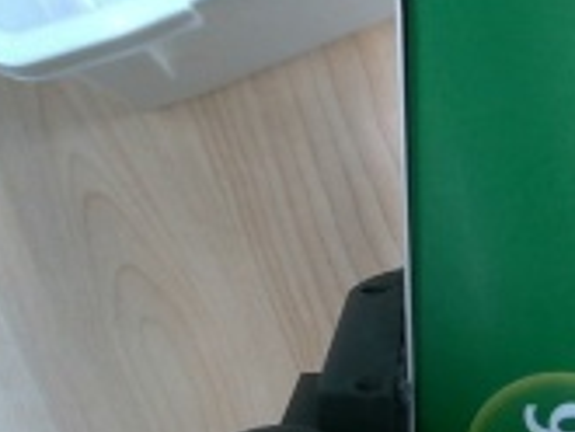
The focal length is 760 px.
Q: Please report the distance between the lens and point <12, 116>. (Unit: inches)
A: 12.2
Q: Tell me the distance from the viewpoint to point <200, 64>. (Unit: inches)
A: 9.9
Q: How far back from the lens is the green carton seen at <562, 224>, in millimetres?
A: 70
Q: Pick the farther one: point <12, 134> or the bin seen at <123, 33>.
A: point <12, 134>
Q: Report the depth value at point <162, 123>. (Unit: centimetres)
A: 30.7
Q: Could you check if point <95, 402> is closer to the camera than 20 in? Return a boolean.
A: true
